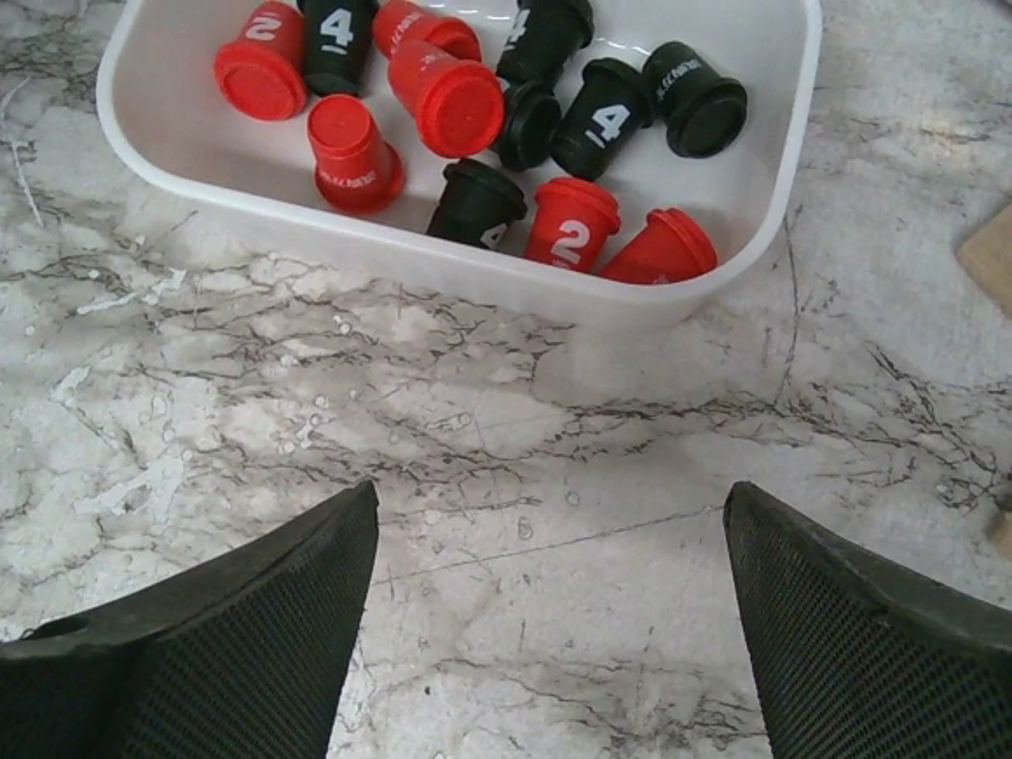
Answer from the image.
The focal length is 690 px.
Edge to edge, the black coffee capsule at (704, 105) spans 3.2 cm.
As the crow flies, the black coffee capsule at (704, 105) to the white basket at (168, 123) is 21.1 cm.
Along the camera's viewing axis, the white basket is 26.6 cm out.
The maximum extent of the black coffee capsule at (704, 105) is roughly 4.8 cm.
